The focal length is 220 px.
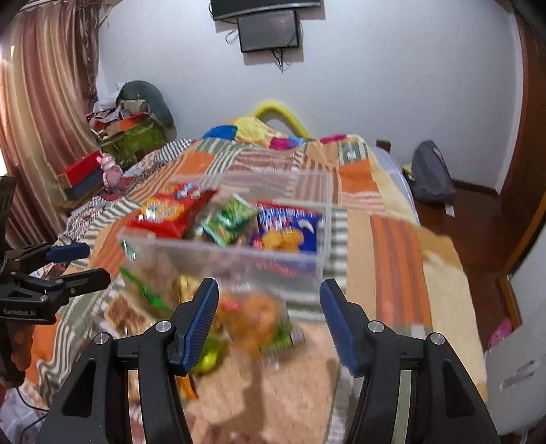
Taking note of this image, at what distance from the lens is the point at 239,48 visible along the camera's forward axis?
46.00 inches

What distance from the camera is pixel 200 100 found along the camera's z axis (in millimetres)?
1476

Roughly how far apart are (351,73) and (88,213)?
65.81 inches

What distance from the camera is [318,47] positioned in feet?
3.532

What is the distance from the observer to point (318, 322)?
198 millimetres

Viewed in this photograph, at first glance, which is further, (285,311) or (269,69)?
(269,69)

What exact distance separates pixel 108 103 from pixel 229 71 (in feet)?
3.512

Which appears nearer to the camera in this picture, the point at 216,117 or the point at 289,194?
the point at 289,194

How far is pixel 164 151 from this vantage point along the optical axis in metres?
1.075

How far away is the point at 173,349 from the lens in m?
0.063

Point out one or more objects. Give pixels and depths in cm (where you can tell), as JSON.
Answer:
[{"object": "red noodle-snack bag", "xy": [166, 215], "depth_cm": 25.2}, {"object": "blue cracker bag", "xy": [286, 228], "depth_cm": 23.6}, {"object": "green pea packet", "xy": [229, 220], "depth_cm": 27.2}, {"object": "clear plastic bin", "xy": [238, 250]}, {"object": "dark bag", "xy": [432, 175], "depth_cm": 115.8}]

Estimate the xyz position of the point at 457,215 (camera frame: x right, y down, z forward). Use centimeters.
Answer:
(127.7, -5.9, 113.0)

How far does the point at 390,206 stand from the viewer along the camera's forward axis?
44.3cm

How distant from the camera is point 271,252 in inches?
7.32

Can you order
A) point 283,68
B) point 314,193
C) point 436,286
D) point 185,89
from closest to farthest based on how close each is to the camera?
1. point 436,286
2. point 314,193
3. point 283,68
4. point 185,89

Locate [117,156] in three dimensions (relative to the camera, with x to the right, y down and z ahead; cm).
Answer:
(-123.5, -53.8, 139.4)

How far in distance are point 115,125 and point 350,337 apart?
5.985 feet

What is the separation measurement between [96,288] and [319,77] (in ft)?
5.098
